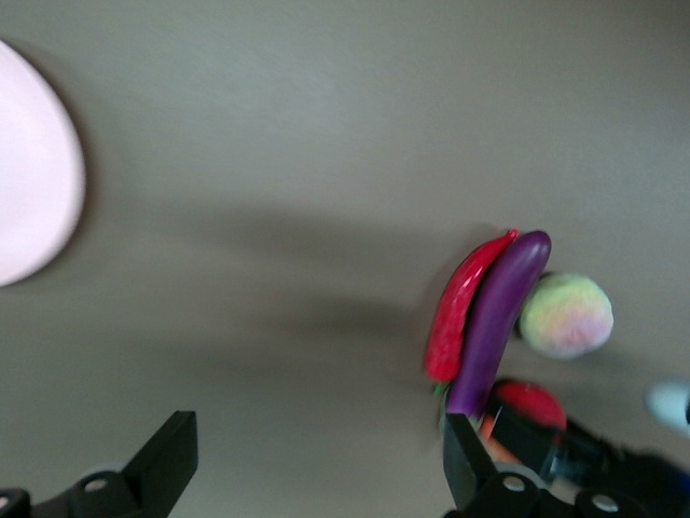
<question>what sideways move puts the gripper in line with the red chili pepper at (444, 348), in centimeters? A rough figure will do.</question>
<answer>10 right</answer>
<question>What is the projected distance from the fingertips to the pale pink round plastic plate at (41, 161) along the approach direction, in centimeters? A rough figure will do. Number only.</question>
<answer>16</answer>
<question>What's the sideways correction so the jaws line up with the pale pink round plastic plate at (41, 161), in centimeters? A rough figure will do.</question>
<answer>22 left</answer>
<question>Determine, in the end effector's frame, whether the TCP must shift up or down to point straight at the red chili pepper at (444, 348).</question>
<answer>down</answer>
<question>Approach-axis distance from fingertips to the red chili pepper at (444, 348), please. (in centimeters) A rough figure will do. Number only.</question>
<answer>22</answer>
